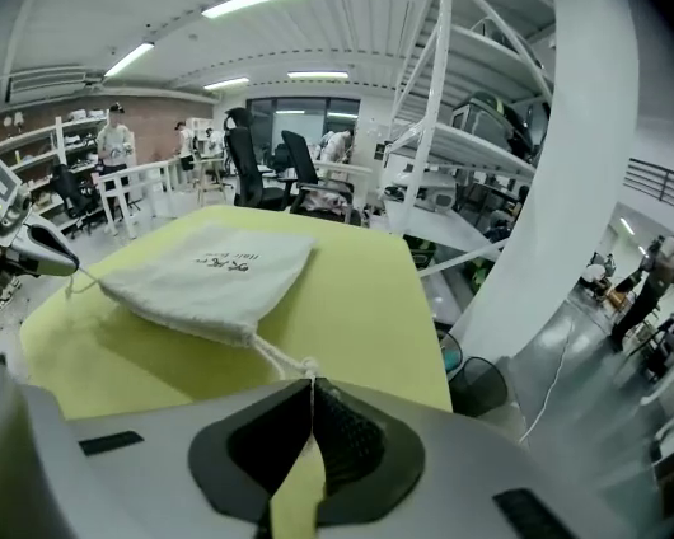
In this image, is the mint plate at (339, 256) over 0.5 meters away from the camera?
The camera can't see the mint plate from here.
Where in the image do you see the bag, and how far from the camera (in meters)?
(211, 276), 0.24 meters
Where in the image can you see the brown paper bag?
I can't see the brown paper bag here.
